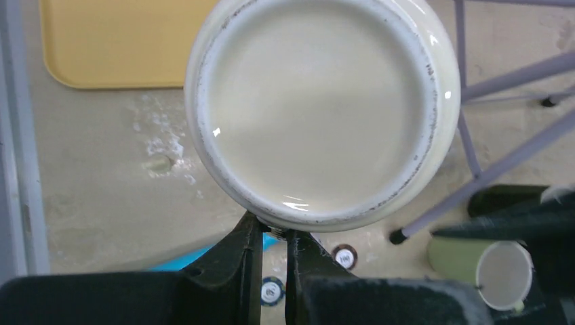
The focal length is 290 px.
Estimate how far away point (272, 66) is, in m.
0.08
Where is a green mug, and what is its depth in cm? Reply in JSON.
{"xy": [489, 264], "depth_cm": 38.2}
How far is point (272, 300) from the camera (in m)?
0.04
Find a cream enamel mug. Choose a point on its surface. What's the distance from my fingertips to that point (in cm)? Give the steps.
Where the fingertips would meet: pixel (276, 213), depth ≈ 14.8 cm
Cream enamel mug: pixel (322, 91), depth ≈ 8.3 cm
Forward = object depth - fingertip depth = 8.3 - 14.8 = -6.5 cm
Right of the fingertips ≈ 1.7 cm
Down from the fingertips ≈ -4.5 cm
Total distance = √(forward² + right² + down²) = √((-6.5)² + 1.7² + (-4.5)²) = 8.1 cm
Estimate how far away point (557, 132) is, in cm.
49.8
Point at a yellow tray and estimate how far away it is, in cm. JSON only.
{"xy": [116, 42], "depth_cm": 35.0}
